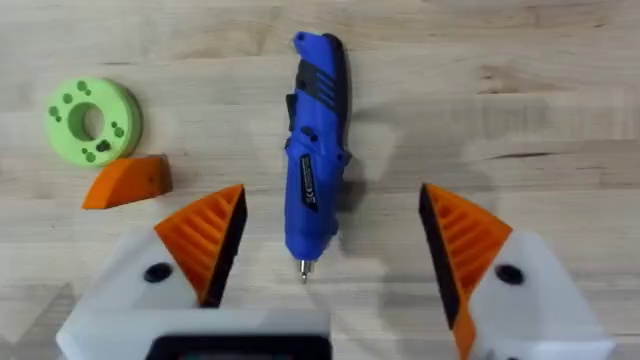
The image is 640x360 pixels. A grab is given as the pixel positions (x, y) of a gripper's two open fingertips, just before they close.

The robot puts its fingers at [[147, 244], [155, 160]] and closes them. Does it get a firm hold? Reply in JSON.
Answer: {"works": false, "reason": "misses"}

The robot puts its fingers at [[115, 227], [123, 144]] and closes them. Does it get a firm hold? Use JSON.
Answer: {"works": true}

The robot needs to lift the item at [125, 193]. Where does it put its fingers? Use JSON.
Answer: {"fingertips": [[101, 225], [134, 147]]}

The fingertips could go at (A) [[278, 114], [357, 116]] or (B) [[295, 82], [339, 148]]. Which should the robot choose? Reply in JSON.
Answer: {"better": "A", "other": "too_narrow"}

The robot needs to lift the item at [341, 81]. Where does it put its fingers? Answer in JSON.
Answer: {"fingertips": [[277, 148], [361, 148]]}

